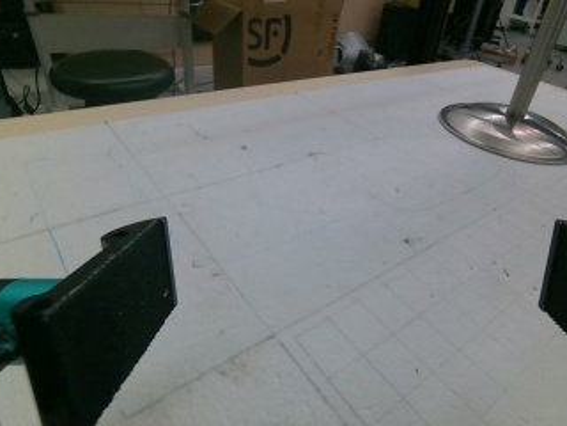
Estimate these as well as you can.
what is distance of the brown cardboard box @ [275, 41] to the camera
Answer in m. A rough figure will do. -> 1.66
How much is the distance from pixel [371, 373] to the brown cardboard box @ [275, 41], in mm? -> 1698
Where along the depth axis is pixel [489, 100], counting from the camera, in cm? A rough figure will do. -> 48
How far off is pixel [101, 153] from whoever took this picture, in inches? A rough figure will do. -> 12
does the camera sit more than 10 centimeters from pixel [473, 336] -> Yes
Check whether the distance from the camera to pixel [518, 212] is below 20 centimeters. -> No
